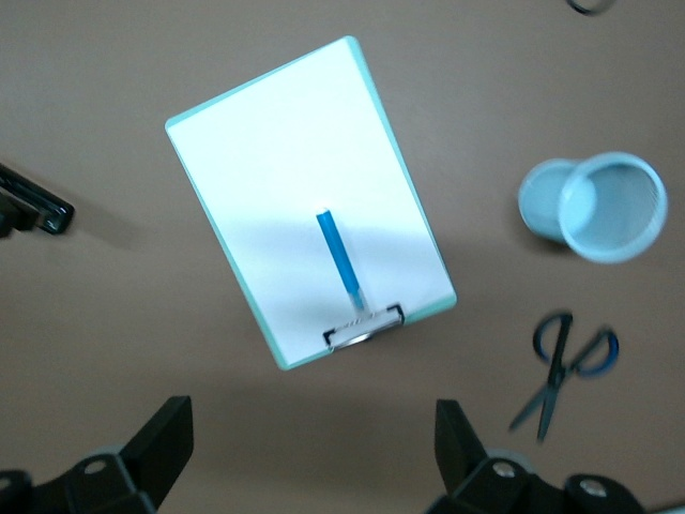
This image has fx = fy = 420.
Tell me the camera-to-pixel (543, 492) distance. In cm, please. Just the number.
10
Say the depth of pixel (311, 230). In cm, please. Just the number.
46
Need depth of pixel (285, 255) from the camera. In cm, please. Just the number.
46
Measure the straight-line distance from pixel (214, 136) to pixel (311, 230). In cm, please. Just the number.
14
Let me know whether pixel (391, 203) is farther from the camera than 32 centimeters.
Yes
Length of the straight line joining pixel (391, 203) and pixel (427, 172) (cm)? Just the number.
5
